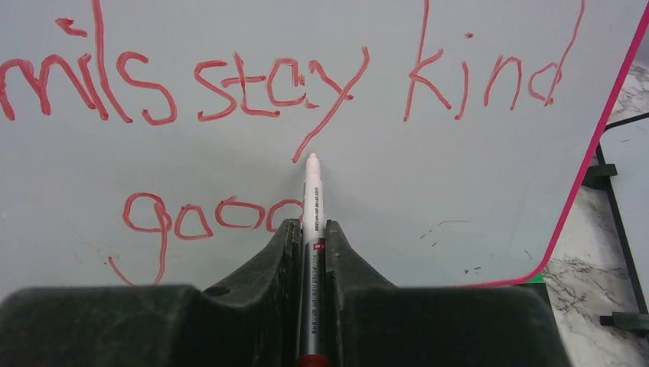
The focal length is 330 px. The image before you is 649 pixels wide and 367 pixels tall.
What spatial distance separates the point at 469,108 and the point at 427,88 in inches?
1.27

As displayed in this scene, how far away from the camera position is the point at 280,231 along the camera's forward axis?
12.8 centimetres

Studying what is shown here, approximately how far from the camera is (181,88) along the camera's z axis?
0.171 m

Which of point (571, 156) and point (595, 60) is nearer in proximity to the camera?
point (595, 60)

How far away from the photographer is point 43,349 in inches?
1.26

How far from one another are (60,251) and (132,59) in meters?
0.130

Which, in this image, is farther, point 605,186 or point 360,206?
point 605,186

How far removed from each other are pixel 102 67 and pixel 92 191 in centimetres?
7.1

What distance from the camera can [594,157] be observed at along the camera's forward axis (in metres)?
0.383

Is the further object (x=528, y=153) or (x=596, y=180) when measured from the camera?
(x=596, y=180)

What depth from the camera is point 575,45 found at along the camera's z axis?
0.195 meters

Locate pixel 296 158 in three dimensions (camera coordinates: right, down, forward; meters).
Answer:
(-0.017, -0.016, 0.192)

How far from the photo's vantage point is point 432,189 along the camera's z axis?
226mm

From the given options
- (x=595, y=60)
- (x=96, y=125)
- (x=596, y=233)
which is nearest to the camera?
(x=96, y=125)

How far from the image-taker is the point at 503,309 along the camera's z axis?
0.114ft

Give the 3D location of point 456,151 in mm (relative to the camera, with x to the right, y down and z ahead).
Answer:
(85, -23, 215)

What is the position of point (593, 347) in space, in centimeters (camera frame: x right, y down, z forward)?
(24.2, 14.6, 29.6)

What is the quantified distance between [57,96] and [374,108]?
0.541 ft

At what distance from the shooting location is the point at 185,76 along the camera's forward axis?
0.554 ft

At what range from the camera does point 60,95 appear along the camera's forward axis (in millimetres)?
164

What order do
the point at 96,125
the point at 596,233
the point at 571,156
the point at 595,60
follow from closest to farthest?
the point at 96,125 → the point at 595,60 → the point at 571,156 → the point at 596,233

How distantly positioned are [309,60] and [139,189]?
0.403ft

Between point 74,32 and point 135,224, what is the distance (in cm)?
10.7
